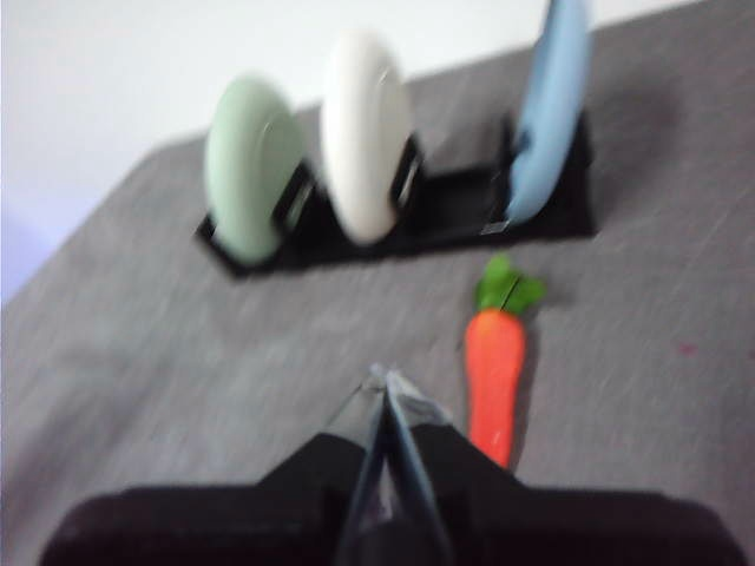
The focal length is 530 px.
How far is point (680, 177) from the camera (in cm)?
46.1
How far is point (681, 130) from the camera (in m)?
0.50
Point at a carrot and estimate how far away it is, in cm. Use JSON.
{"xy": [493, 339], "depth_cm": 37.7}
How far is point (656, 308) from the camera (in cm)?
38.5
